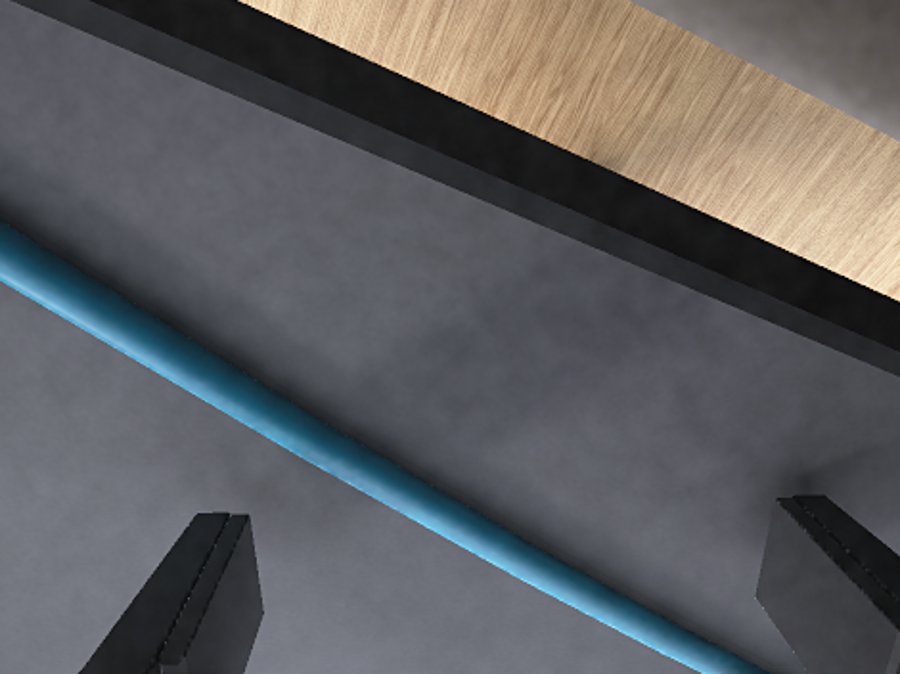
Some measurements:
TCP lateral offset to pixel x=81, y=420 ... Left by 5 cm.
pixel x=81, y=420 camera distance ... 7 cm.
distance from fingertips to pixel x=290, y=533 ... 3 cm.
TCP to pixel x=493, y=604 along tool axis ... 1 cm.
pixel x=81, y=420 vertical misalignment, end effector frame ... Up by 2 cm.
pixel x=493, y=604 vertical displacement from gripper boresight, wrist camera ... Down by 2 cm.
